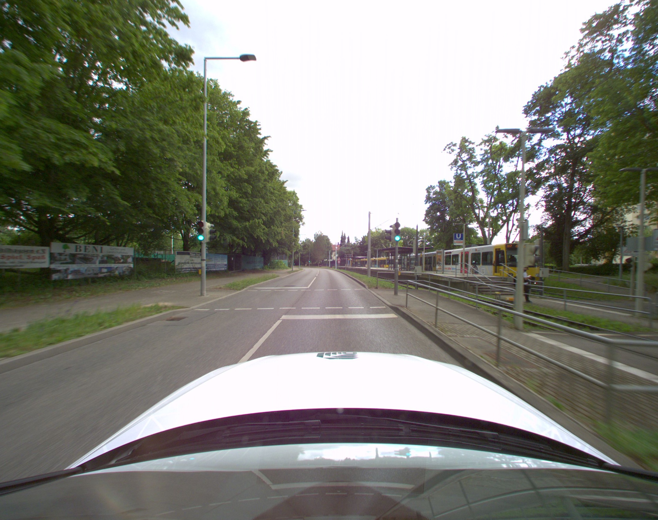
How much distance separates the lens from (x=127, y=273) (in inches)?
528

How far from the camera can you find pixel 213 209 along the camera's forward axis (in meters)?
15.2

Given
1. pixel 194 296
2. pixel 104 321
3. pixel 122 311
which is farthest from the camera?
pixel 194 296

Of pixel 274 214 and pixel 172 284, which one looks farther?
pixel 274 214

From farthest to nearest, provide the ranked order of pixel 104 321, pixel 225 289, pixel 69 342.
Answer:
1. pixel 225 289
2. pixel 104 321
3. pixel 69 342

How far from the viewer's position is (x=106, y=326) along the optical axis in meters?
5.59

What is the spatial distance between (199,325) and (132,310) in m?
2.30

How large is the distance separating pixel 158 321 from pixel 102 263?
28.0ft

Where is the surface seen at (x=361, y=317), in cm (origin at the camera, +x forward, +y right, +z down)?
(675, 75, 158)

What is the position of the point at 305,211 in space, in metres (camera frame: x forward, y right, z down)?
(41.63, -4.84, -7.93)

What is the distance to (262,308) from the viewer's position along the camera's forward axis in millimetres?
8410

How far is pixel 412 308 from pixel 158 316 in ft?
24.6

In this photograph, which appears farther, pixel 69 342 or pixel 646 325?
pixel 646 325

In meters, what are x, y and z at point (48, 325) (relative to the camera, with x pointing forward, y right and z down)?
(5.04, -5.85, 1.35)

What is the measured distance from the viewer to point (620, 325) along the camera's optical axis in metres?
7.28

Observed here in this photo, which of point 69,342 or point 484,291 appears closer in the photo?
point 69,342

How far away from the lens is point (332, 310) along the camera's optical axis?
7.81 meters

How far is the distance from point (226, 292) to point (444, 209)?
3970 cm

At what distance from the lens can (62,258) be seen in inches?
402

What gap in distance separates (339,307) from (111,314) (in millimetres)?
6241

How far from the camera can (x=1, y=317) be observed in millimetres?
5913

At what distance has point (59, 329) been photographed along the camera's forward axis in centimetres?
489

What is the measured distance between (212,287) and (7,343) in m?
9.85
